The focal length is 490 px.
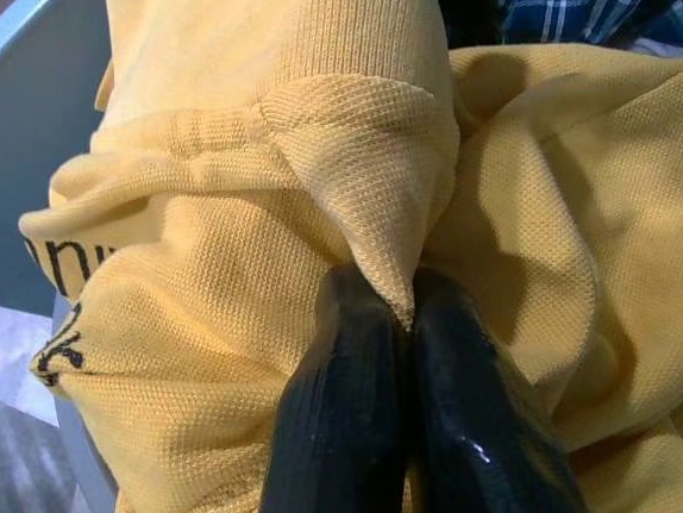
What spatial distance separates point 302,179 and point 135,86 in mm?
117

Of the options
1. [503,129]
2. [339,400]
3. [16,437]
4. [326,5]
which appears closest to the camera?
[339,400]

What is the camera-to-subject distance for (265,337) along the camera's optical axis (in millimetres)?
99

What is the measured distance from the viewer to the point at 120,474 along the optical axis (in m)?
0.10

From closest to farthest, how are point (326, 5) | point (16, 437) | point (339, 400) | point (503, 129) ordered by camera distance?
point (339, 400) → point (326, 5) → point (503, 129) → point (16, 437)

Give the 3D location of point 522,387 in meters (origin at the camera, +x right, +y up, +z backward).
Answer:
(0.024, -0.017, -0.063)

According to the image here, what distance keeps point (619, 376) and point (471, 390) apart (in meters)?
0.06

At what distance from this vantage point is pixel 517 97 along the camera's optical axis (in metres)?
0.11

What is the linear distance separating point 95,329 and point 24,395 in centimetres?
101.7

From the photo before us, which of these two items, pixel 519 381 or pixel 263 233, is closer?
pixel 519 381

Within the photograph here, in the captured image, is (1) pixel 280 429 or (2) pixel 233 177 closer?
(1) pixel 280 429

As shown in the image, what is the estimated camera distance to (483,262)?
0.10m

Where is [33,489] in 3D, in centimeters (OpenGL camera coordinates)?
(-53.8, -40.8, -85.8)

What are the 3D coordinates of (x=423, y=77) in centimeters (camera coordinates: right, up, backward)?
(1.4, 3.0, -8.2)

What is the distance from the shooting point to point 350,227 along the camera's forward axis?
77 millimetres

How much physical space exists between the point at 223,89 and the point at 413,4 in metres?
0.05

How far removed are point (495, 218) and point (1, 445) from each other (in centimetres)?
109.8

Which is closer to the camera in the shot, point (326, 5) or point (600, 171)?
point (326, 5)

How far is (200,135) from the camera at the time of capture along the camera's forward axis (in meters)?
0.11

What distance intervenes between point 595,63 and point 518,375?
88 millimetres

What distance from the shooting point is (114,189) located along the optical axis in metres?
0.12

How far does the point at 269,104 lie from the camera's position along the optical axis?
0.08 m

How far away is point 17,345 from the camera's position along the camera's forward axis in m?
0.97
